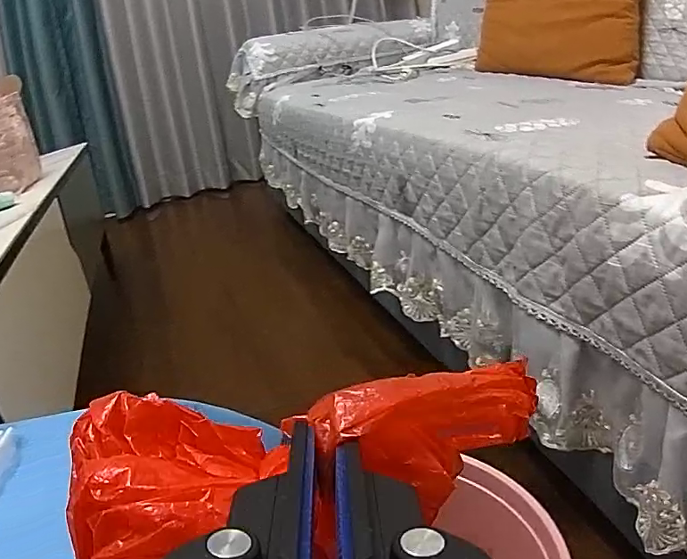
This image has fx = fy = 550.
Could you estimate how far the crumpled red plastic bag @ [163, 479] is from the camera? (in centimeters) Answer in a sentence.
Along the camera's viewing axis, the crumpled red plastic bag @ [163, 479] is 12.0 centimeters out.
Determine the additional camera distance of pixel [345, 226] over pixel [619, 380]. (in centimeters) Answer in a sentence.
Relative to pixel [619, 380], pixel [345, 226] is further back by 61.2 centimeters.
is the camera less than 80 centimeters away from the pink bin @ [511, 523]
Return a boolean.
true
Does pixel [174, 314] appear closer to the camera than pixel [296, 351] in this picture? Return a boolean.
false
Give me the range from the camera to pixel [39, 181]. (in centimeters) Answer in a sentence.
The z-distance from the camera to pixel [39, 181] is 89.5 centimeters.
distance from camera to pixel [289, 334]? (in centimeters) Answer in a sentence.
Pixel [289, 334] lies at roughly 109.7 centimeters from the camera.
